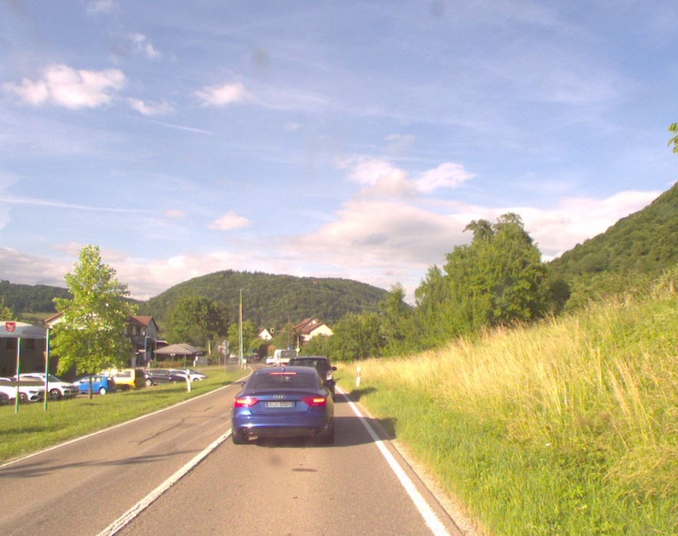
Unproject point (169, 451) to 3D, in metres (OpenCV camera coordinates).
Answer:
(-2.84, 3.01, 9.13)

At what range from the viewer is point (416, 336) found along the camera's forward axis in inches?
1346

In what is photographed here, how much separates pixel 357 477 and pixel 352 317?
2411 inches

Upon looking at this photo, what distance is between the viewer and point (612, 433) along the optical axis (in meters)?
6.81

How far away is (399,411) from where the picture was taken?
13298 mm

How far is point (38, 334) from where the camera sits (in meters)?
21.4

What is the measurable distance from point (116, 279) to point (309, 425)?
23.3 meters

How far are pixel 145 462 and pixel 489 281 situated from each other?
94.9 feet

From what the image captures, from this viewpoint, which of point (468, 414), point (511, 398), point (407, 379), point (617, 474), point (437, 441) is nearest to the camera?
point (617, 474)

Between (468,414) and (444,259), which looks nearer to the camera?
(468,414)

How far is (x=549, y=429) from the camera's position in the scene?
344 inches

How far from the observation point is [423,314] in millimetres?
34250

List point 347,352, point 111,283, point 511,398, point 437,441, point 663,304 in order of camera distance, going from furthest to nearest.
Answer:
point 347,352 → point 111,283 → point 663,304 → point 511,398 → point 437,441

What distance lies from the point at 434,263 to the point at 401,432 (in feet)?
81.7

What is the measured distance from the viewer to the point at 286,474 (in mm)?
7194

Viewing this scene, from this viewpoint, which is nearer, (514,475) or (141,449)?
(514,475)

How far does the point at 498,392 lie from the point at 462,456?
13.2 ft

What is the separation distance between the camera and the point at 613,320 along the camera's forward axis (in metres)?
13.7

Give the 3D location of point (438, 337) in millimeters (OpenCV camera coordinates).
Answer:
(5205, 3698, 30121)

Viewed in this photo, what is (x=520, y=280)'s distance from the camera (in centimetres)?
3549

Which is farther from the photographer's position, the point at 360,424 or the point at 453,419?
the point at 360,424

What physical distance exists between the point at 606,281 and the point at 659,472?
68856 millimetres

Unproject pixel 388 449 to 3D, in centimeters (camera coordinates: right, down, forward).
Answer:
(80, 297, 919)
